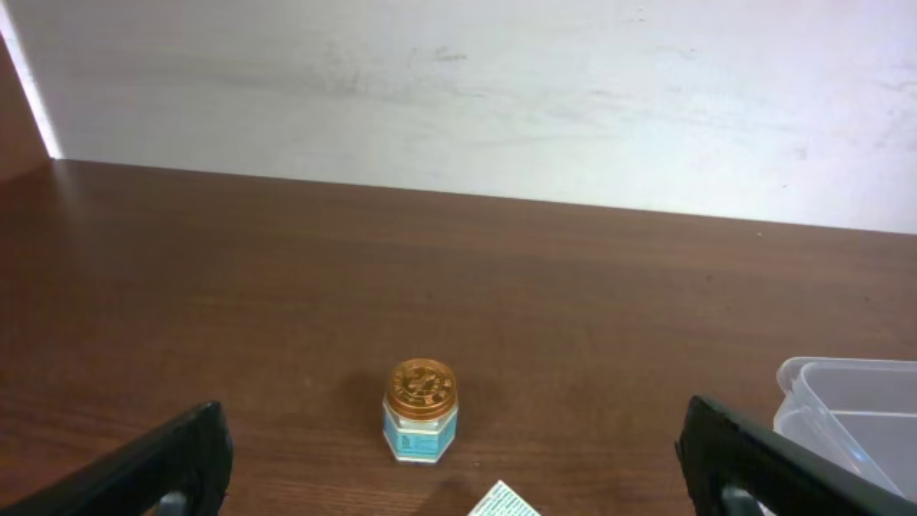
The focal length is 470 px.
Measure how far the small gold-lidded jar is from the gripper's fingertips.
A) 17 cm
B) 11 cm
A
